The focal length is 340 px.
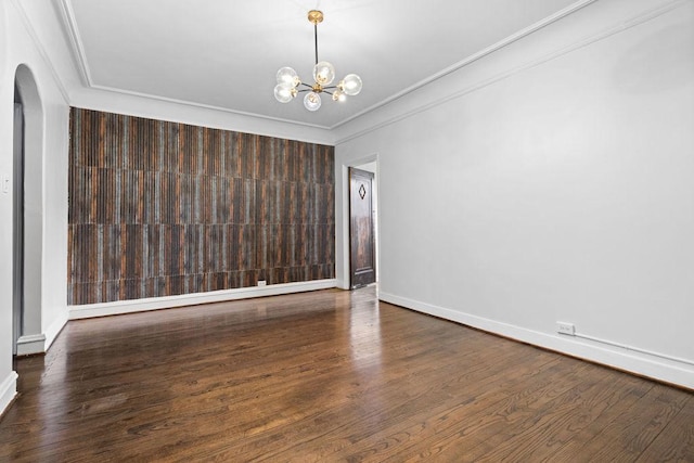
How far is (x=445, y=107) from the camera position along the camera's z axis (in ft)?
14.4

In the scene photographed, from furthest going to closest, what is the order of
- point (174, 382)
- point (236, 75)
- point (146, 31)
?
point (236, 75), point (146, 31), point (174, 382)

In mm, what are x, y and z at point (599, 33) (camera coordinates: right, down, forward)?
(2140, -1685, 2904)

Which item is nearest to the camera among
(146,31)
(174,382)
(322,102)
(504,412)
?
(504,412)

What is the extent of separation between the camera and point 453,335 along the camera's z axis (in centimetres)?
375

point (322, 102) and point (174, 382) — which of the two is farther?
point (322, 102)

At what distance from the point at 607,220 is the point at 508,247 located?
963mm

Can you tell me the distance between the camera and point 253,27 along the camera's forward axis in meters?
3.24

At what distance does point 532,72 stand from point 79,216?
5689mm

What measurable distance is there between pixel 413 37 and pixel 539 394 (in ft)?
10.9

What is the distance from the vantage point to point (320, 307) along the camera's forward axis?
5.09 m

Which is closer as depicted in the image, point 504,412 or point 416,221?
point 504,412

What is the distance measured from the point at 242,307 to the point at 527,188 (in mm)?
4111

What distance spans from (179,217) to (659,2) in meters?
5.77

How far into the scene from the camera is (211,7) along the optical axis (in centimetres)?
293

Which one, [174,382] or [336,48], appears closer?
[174,382]

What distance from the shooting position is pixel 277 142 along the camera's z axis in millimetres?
6086

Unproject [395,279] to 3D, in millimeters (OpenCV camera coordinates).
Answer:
(743, 734, 5266)

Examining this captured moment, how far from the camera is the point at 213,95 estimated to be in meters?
4.88

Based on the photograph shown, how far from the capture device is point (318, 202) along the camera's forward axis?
21.5 ft

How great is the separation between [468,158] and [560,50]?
1.33 meters

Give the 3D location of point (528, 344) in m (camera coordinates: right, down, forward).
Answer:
(1.83, 1.14, 3.45)

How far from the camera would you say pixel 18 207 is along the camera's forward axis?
326cm
